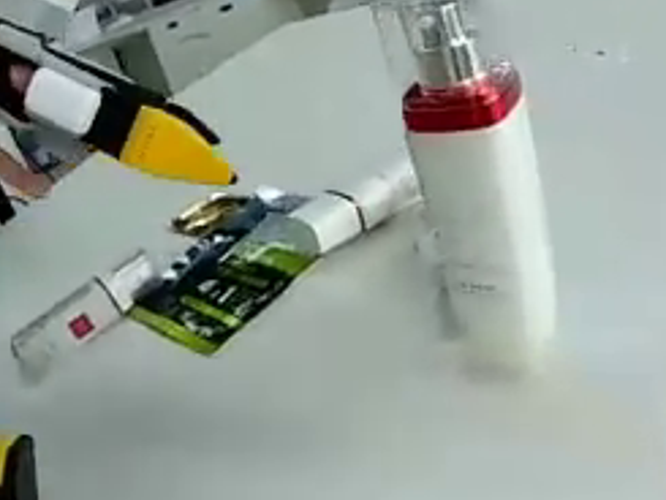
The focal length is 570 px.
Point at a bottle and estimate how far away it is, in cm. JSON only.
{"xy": [463, 104], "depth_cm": 18.3}
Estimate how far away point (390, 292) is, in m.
0.314
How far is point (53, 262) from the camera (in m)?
0.501
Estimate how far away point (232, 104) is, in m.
0.789
